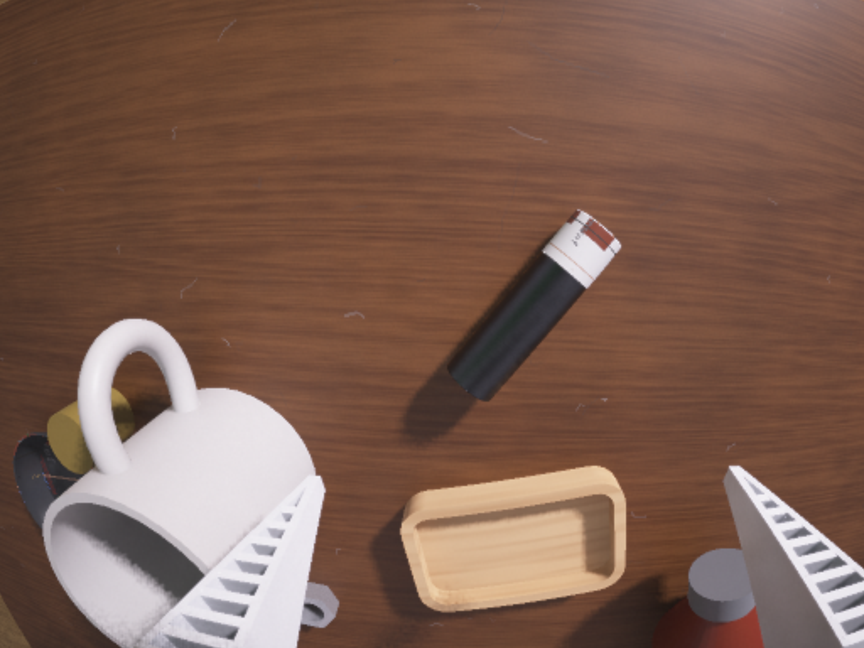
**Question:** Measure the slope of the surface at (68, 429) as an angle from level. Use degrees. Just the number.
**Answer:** 1

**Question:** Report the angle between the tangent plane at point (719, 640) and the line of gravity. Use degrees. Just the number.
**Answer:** 50

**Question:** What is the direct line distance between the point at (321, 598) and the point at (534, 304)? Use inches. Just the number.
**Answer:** 6.1

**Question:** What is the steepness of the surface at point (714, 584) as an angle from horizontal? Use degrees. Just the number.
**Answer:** 90

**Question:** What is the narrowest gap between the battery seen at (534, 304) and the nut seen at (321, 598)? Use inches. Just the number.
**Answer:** 4.6

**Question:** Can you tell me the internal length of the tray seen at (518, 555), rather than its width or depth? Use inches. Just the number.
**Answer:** 3.0

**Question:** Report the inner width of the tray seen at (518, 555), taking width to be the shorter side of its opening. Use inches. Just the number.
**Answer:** 1.8

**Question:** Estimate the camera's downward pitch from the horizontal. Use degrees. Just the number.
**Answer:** 76

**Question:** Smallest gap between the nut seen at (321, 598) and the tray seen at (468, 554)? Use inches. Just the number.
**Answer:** 1.7

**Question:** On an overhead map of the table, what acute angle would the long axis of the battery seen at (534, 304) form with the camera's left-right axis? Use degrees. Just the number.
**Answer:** 52

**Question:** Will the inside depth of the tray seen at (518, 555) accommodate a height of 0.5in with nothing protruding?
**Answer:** no

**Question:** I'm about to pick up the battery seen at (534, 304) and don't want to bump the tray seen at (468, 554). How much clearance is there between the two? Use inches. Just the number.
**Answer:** 1.5

